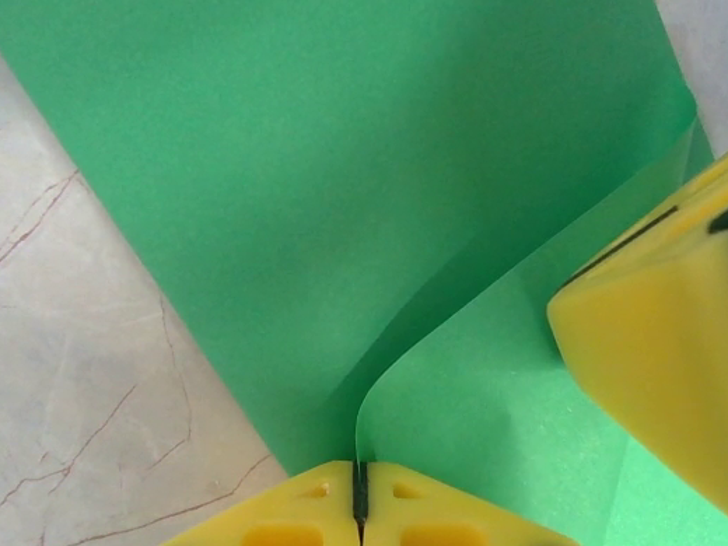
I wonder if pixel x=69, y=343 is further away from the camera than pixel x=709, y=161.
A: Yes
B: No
B
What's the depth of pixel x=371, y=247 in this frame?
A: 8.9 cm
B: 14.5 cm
A
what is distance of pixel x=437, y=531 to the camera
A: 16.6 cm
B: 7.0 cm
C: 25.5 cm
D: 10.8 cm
B
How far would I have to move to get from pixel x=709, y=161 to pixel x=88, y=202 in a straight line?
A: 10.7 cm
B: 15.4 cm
A
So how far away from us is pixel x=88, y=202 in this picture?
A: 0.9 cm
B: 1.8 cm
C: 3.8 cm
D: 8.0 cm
D
